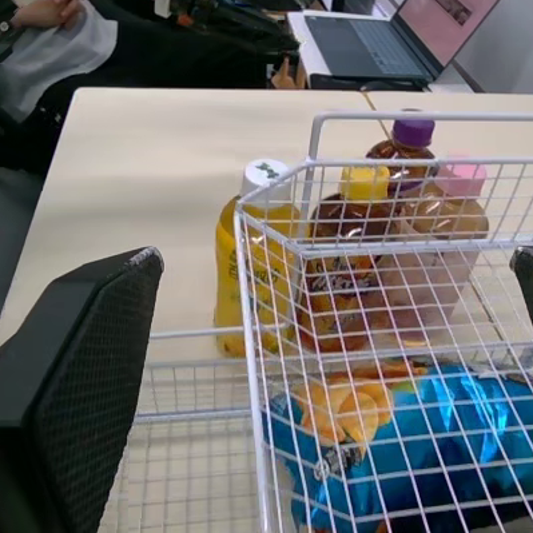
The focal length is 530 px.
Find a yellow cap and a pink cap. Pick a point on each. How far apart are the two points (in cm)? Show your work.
Yellow cap: at (362, 185), depth ≈ 32.0 cm
Pink cap: at (469, 182), depth ≈ 33.0 cm
Difference in the image plane ≈ 6.8 cm
Depth difference = 33.0 - 32.0 = 1.0 cm
Total distance = √(difference in the image plane² + depth difference²) = √(6.8² + 1.0²) = 6.9 cm
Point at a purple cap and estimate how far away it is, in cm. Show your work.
Position in the image: (413, 132)
Edges: (393, 133), (432, 133)
Apparent span = 432 - 393 = 39 px
Physical span ≈ 2.2 cm
Distance = focal length × physical span / apparent span = 530 × 2.2 / 39 = 29.9 cm
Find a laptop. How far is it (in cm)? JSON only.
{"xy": [410, 46], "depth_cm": 115.3}
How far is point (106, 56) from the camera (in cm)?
106.7
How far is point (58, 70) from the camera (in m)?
1.032
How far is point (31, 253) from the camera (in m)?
0.445
